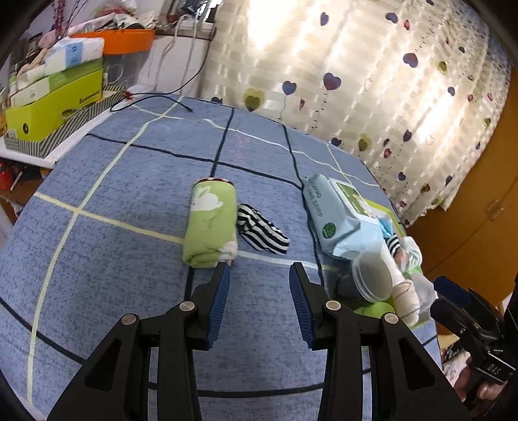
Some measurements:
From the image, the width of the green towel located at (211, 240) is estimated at 52 mm.
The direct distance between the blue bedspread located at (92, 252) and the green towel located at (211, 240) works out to 136 mm.
